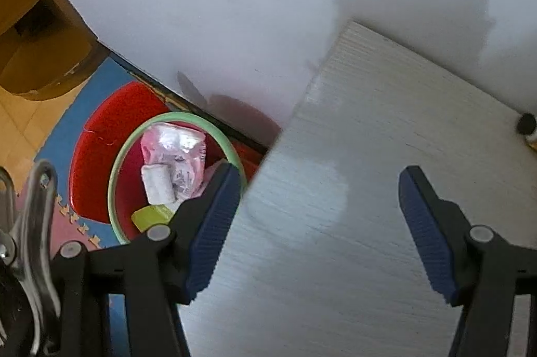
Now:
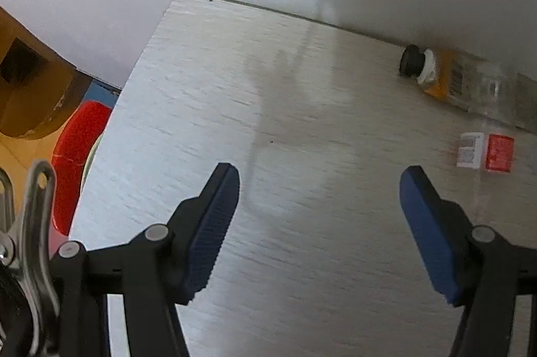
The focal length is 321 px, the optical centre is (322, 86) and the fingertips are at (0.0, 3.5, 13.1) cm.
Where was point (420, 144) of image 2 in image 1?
[519, 179]
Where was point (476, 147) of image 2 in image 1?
out of view
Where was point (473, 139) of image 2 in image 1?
out of view
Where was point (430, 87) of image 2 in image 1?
[535, 143]
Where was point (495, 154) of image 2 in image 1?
out of view
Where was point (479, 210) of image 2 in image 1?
out of view
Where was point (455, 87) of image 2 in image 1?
out of view
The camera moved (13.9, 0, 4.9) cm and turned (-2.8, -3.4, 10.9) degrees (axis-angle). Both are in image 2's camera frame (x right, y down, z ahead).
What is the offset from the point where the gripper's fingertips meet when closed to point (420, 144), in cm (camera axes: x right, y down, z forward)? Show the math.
Match in image 1: (519, 179)
Lens distortion: too large to triangulate
Depth ≈ 17.1 cm
Right of the camera ≈ 5.5 cm
Down from the camera ≈ 3.2 cm
From the fingertips = (right, down, depth) − fingertips = (5.5, 3.2, 17.1) − (0.0, 3.5, 13.1) = (5.5, -0.3, 4.0) cm
Between the fingers? no
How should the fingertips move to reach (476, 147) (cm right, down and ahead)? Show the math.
Match in image 1: out of view, so can't triangulate
Depth ≈ 16.1 cm
Right of the camera ≈ 8.5 cm
Down from the camera ≈ 3.4 cm
From the fingertips = (right, down, depth) − fingertips = (8.5, 3.4, 16.1) − (0.0, 3.5, 13.1) = (8.5, -0.1, 3.0) cm
Between the fingers? no
